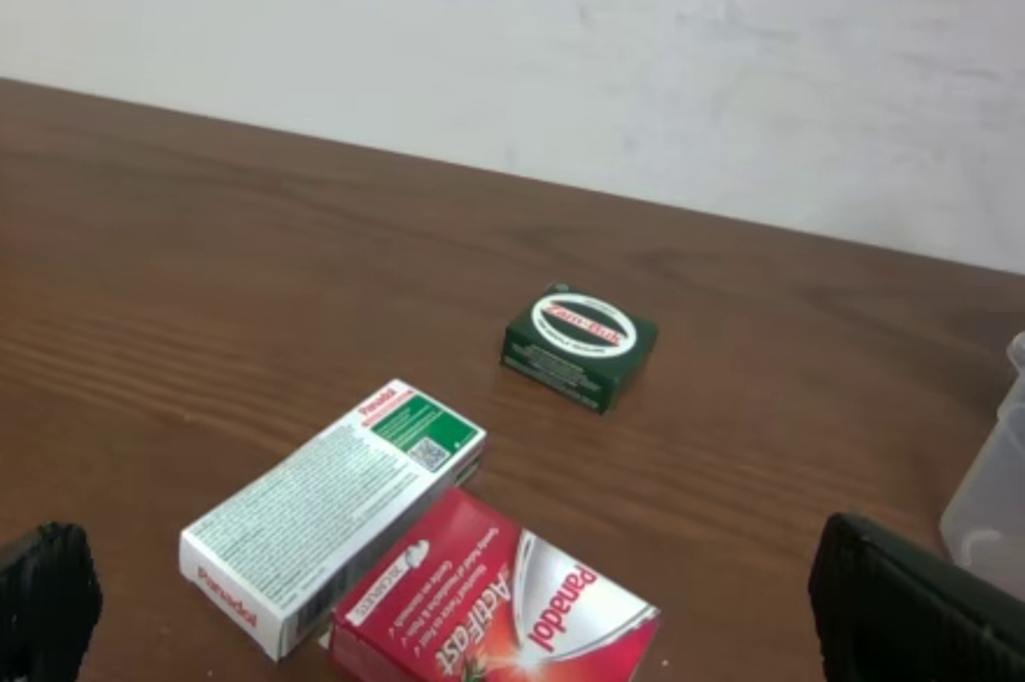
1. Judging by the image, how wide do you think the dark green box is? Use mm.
64
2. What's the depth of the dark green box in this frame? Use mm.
383
